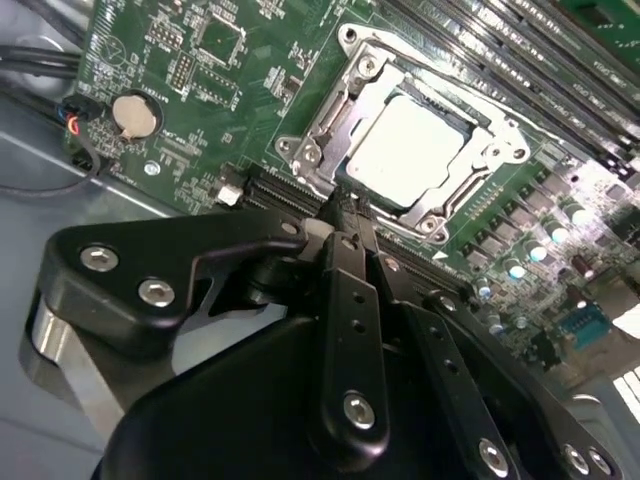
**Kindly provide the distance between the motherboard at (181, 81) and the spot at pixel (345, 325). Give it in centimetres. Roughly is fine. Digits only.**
14

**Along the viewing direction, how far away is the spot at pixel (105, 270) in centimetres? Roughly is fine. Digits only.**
7

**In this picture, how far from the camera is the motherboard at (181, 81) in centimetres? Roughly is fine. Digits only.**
18

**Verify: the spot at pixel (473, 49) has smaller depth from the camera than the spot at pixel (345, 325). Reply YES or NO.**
NO

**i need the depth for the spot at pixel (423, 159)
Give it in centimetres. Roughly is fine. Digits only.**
18

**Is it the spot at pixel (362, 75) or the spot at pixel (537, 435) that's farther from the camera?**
spot at pixel (362, 75)

